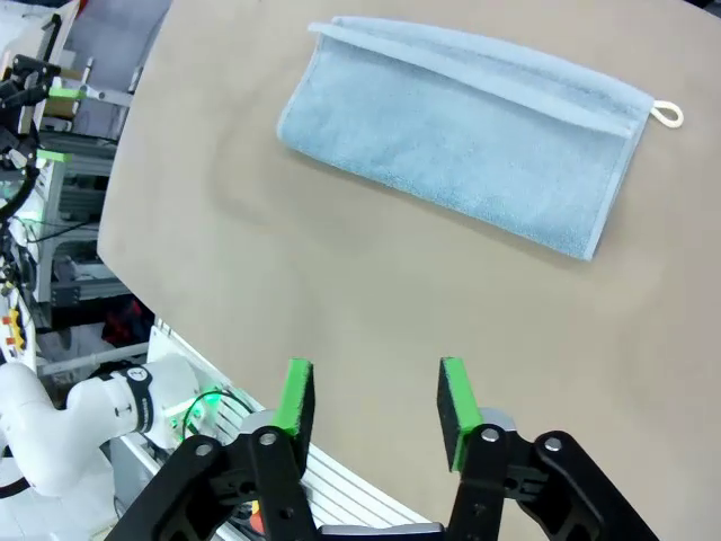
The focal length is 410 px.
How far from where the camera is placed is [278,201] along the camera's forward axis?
0.451 m

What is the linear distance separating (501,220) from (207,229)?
36.7 cm

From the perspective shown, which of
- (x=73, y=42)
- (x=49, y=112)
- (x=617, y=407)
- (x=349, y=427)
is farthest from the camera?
(x=73, y=42)

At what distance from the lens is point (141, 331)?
6.174 ft

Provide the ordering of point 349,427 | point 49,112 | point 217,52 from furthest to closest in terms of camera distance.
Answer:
point 49,112 → point 217,52 → point 349,427

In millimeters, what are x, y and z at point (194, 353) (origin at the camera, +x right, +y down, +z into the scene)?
(-328, 146, 748)

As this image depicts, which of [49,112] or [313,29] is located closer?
[313,29]

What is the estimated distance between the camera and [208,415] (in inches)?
28.45

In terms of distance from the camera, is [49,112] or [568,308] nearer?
[568,308]

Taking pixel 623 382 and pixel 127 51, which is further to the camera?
pixel 127 51

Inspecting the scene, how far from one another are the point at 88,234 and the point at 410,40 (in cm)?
163.9

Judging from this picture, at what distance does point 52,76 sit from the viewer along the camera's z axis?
29.2 centimetres

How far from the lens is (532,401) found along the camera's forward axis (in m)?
0.331

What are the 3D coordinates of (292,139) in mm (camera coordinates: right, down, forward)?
(-75, -152, 425)

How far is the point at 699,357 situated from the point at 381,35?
0.436 metres

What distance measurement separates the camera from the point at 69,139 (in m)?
1.420

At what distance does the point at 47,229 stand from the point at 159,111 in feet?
3.369

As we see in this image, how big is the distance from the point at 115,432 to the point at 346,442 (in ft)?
1.443

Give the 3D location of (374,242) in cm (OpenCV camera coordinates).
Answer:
(1.3, -3.5, 39.7)

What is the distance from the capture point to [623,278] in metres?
0.290

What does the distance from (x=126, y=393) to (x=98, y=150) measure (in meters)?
1.345

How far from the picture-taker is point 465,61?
341mm

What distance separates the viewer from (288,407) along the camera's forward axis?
0.395 feet
